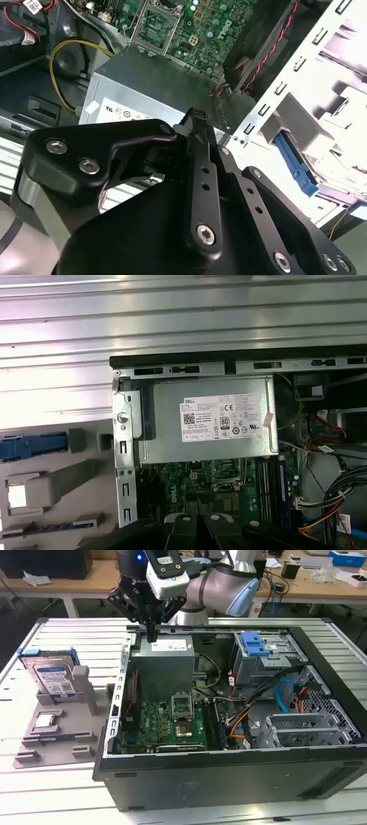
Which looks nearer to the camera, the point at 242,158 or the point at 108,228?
the point at 108,228

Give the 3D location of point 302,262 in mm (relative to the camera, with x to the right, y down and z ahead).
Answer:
(43, 46, 82)

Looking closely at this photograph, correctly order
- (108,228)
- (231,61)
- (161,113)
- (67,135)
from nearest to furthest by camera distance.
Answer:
(108,228), (67,135), (161,113), (231,61)

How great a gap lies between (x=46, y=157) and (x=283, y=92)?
0.175 metres

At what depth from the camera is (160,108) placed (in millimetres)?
216

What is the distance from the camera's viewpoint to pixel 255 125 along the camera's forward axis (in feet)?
0.672

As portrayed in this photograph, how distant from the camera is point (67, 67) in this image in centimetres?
34.6

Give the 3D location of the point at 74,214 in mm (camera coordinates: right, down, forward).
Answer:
(-32, 23, 67)

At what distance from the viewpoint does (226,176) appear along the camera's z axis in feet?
0.341

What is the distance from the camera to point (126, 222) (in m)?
0.065

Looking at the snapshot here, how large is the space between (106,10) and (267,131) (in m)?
0.299

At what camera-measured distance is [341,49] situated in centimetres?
32.0

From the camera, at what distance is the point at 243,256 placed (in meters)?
0.070

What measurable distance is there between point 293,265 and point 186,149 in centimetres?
6.3

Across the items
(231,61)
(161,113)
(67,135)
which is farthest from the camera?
(231,61)

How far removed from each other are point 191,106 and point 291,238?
167 mm

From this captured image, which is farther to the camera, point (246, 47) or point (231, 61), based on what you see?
point (231, 61)

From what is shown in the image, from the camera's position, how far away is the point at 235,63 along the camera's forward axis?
0.815 ft

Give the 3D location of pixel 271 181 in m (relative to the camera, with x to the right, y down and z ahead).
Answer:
(0.045, 0.023, 0.114)

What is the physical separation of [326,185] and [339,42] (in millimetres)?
203

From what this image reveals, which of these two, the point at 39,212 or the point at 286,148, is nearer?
the point at 39,212

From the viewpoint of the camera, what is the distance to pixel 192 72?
1.092ft

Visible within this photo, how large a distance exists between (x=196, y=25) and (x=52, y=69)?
0.646ft
